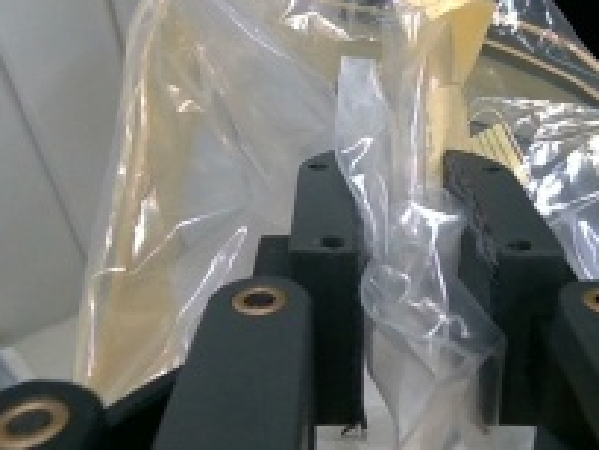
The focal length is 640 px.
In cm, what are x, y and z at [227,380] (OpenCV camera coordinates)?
(-0.7, 1.5, 6.4)

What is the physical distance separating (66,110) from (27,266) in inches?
1.88

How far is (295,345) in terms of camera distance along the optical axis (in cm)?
6.8

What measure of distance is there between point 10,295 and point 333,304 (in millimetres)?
141

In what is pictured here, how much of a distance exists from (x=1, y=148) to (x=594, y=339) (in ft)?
0.51

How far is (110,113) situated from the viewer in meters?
0.19

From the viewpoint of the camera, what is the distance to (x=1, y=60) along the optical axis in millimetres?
164

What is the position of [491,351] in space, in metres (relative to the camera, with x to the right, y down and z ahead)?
(0.026, 0.017, 0.084)

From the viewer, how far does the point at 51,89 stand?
17.6cm

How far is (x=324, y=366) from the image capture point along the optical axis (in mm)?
86

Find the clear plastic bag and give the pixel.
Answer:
(403, 257)

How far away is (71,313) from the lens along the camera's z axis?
21.2 cm

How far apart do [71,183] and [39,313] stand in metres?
0.04

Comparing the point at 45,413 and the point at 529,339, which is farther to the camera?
the point at 529,339

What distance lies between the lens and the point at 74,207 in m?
0.20

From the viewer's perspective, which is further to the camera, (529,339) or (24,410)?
(529,339)

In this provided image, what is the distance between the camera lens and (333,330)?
0.09m
